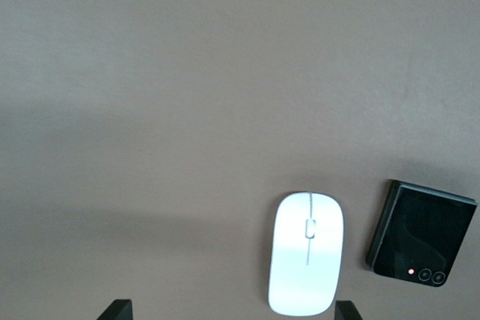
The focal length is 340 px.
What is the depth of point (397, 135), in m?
0.286
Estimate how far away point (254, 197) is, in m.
0.292
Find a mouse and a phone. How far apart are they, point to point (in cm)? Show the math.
Mouse: pixel (305, 253), depth ≈ 28.0 cm
Phone: pixel (421, 236), depth ≈ 29.6 cm
Difference across the image ≈ 10.3 cm
Depth difference = 29.6 - 28.0 = 1.6 cm
Straight-line distance = √(difference across the image² + depth difference²) = √(10.3² + 1.6²) = 10.4 cm
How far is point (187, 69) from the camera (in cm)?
26.7
